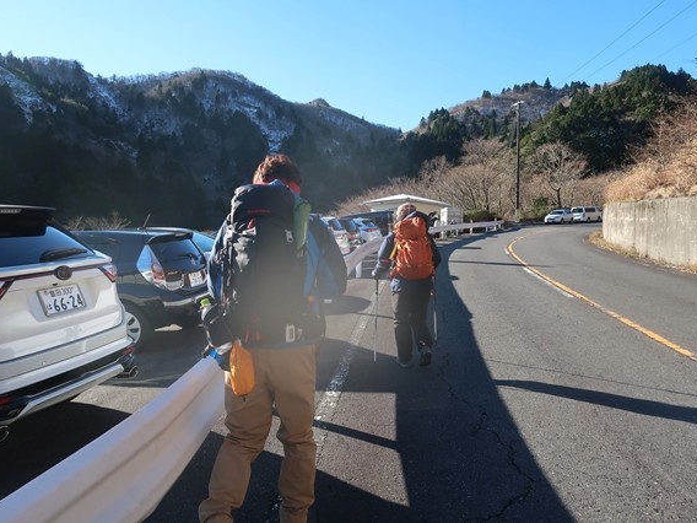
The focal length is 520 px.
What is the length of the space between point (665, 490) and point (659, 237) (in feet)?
53.7

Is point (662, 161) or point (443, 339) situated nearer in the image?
point (443, 339)

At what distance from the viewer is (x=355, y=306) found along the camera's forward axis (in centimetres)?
951

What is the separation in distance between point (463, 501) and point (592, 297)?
312 inches

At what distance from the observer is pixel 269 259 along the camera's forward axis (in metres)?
2.57

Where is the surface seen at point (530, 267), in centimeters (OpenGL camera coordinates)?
(550, -17, -1545)

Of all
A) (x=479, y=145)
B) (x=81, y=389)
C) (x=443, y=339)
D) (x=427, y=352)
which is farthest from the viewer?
(x=479, y=145)

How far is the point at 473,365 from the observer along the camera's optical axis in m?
5.62

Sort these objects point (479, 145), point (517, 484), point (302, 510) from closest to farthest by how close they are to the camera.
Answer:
1. point (302, 510)
2. point (517, 484)
3. point (479, 145)

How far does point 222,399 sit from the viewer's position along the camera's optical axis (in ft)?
12.1

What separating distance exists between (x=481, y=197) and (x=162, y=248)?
5725 cm

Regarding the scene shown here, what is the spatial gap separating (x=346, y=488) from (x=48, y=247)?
2.94 m

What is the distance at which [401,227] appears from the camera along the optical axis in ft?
18.7

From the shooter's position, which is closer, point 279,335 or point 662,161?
point 279,335

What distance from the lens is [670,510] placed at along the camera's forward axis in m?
2.78

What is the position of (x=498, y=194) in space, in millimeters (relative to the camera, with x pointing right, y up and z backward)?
(17867, 7947, -60879)

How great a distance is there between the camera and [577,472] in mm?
3245

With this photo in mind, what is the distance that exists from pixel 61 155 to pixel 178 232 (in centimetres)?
8524

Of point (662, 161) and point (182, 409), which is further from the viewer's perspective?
point (662, 161)

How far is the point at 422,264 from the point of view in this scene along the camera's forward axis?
18.5 feet

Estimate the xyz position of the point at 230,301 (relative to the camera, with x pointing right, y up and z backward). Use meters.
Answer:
(-0.60, -0.20, -2.64)

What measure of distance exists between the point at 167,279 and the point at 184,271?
0.27 m

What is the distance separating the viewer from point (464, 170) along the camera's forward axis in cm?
6252
